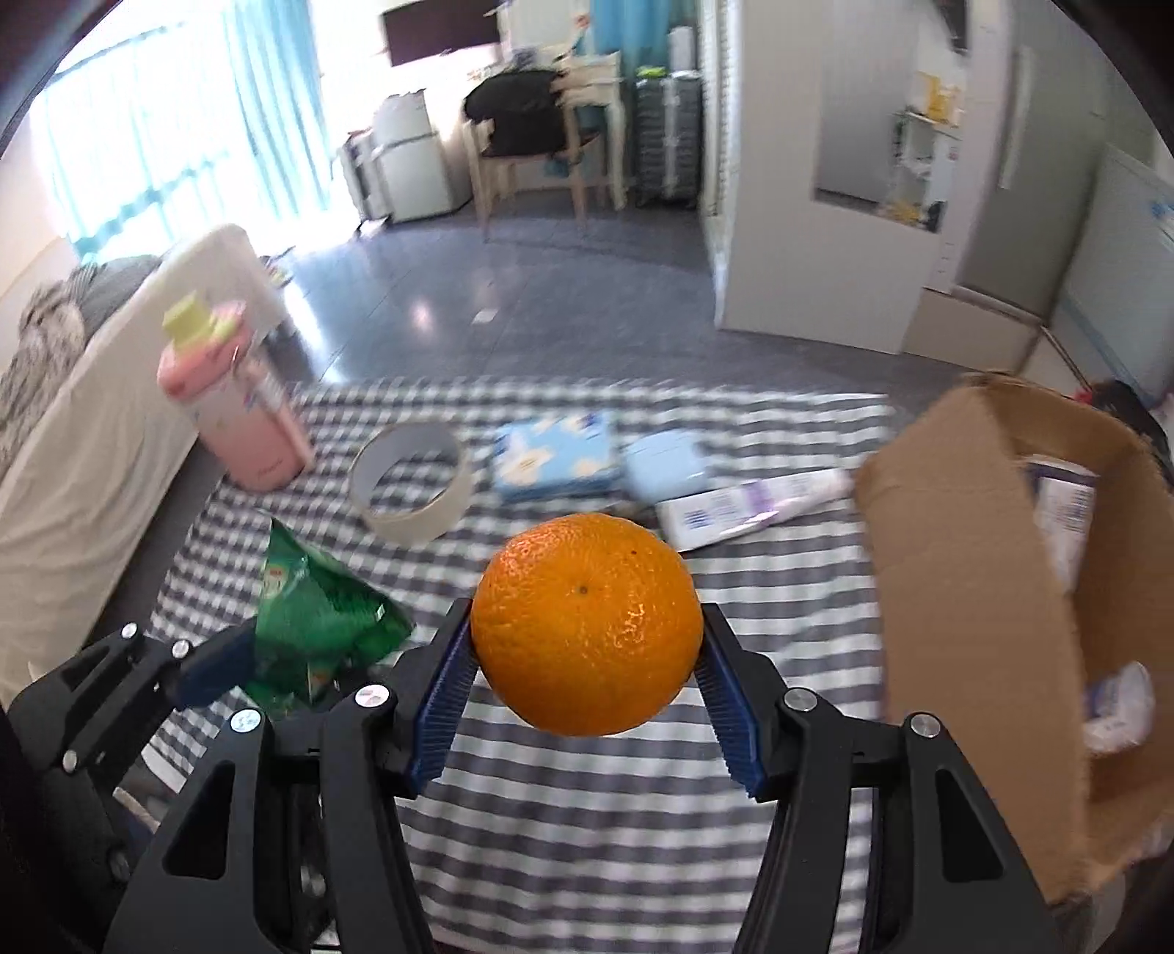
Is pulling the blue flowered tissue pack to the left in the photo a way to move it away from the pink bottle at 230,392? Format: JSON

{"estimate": "no"}

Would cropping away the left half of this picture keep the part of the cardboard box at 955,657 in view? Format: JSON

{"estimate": "yes"}

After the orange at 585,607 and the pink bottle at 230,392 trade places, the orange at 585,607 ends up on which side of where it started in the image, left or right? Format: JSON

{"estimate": "left"}

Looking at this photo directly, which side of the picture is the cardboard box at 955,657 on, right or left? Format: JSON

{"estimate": "right"}

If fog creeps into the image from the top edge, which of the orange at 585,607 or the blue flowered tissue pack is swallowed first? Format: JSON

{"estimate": "the blue flowered tissue pack"}

